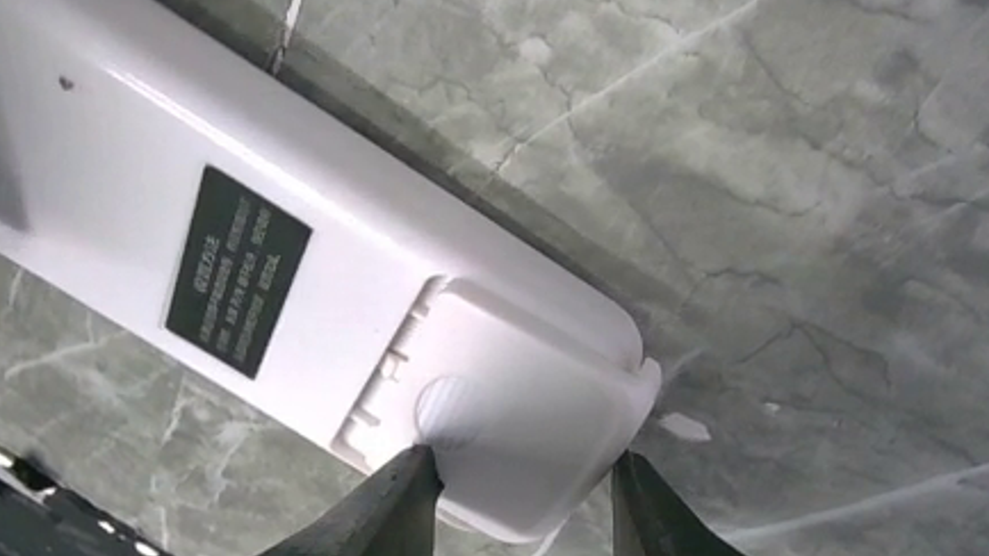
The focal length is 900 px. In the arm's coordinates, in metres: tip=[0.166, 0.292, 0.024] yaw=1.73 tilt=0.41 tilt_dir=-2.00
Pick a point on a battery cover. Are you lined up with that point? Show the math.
Battery cover: pixel (502, 365)
Spot straight below the gripper: (519, 471)
Offset right in the picture ≈ -0.001 m
Offset up in the picture ≈ 0.026 m
Picture right, in the arm's axes = (cos(yaw), sin(yaw)) = (cos(1.73), sin(1.73)) = (-0.159, 0.987)
Picture up, in the arm's axes = (-sin(yaw), cos(yaw)) = (-0.987, -0.159)
Move = offset right × picture right + offset up × picture up = -0.001 × (-0.159, 0.987) + 0.026 × (-0.987, -0.159) = (-0.026, -0.005) m
Goal = tip + move = (0.166, 0.292) + (-0.026, -0.005) = (0.140, 0.287) m
Distance to move = √((-0.026)² + (-0.005)²) = 0.026 m
Lined up (within 0.02 m)? 0.026 ≥ 0.02, so no
